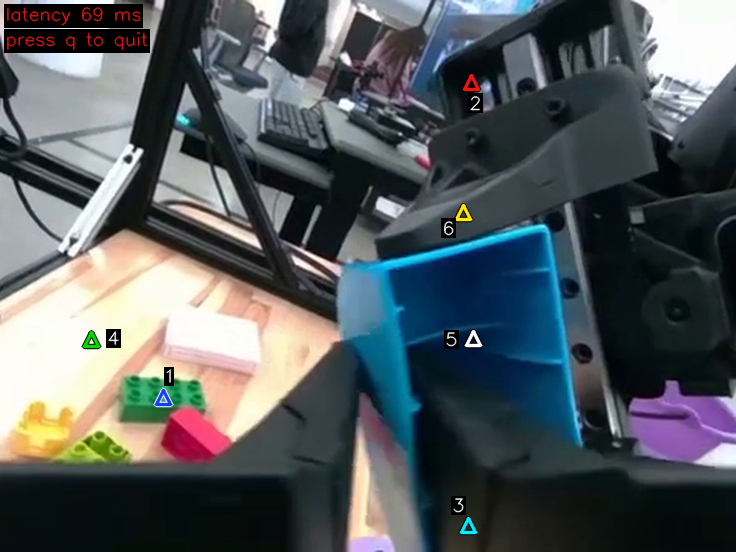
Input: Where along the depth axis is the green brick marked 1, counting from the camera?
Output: 385mm.
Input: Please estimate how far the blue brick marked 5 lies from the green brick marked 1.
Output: 340mm.
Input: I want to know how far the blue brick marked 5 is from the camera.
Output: 112mm.
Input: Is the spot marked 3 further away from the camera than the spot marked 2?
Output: No.
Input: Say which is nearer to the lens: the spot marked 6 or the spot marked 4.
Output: The spot marked 6.
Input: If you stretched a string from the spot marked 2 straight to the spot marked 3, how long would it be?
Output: 149mm.
